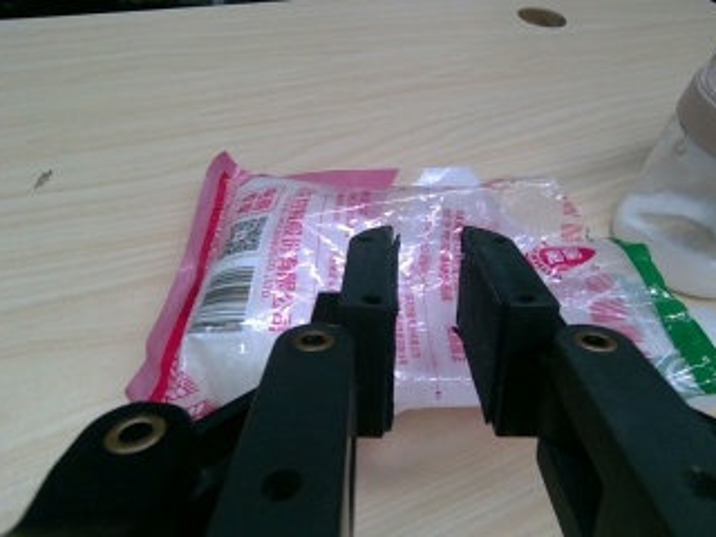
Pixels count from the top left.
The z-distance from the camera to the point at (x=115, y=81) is 352 mm.
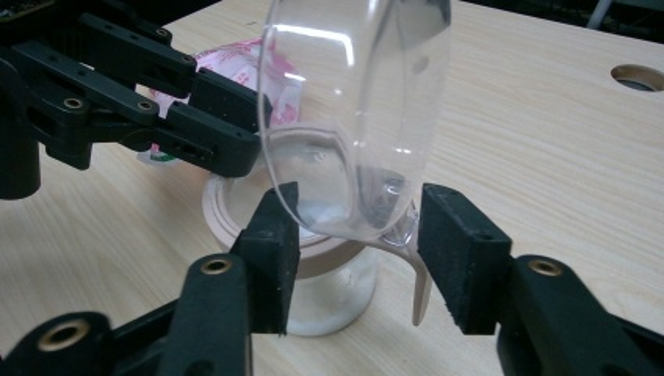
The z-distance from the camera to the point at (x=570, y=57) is 370 mm.
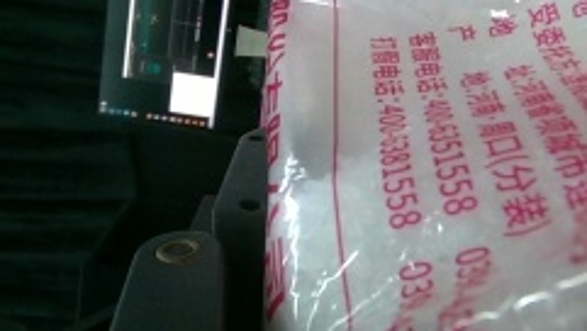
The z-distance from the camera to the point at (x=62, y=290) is 2419 mm.
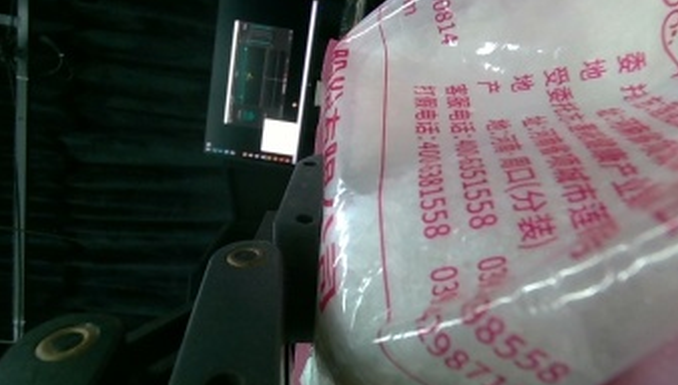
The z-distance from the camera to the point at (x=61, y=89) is 2266 mm.
